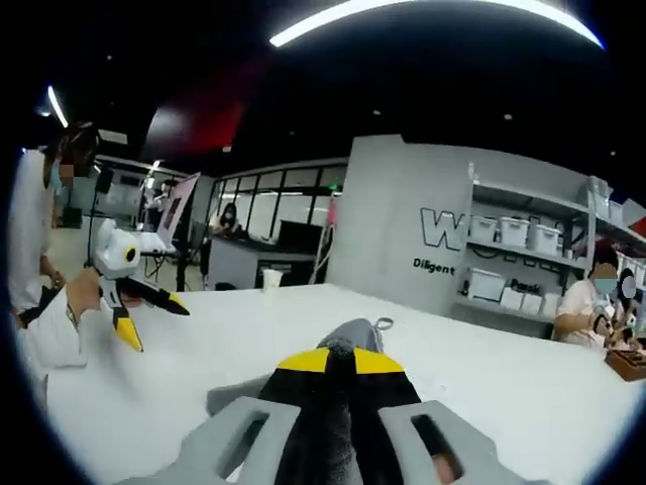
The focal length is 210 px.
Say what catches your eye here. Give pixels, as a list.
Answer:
- grey fabric [348, 354]

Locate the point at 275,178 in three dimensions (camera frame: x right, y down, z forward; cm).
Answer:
(-145.7, -182.1, 496.2)

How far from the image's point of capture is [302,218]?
4.330 m

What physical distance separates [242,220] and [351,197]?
12.371 feet

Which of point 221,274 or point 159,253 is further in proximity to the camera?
point 221,274

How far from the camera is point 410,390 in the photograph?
0.224 ft

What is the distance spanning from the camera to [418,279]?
251.5 cm

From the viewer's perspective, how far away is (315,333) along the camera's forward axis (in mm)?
526

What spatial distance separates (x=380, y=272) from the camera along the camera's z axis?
8.852ft

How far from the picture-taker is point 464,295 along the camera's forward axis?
185.9 centimetres

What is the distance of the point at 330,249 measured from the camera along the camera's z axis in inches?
114.25

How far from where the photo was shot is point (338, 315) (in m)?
0.707

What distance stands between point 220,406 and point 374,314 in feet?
2.184

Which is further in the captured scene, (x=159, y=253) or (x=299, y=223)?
(x=299, y=223)

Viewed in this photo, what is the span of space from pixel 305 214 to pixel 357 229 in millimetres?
1762

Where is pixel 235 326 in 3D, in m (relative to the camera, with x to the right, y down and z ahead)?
(-0.237, 0.182, 0.456)

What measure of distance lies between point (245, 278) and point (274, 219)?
2743 mm

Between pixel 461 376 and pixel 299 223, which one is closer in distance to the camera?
pixel 461 376
